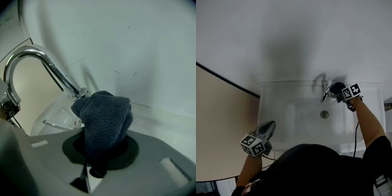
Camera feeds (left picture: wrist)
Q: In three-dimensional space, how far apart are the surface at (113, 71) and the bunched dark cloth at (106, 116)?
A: 9 cm or so.
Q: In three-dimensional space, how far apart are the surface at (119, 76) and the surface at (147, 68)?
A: 5 cm or so.
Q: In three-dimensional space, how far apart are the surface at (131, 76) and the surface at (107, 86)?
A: 7 cm or so.
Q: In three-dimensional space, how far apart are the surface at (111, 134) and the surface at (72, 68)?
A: 24 cm or so.
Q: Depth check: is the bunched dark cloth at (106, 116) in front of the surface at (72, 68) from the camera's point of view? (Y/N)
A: Y.
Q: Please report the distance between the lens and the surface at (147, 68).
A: Around 6 cm.
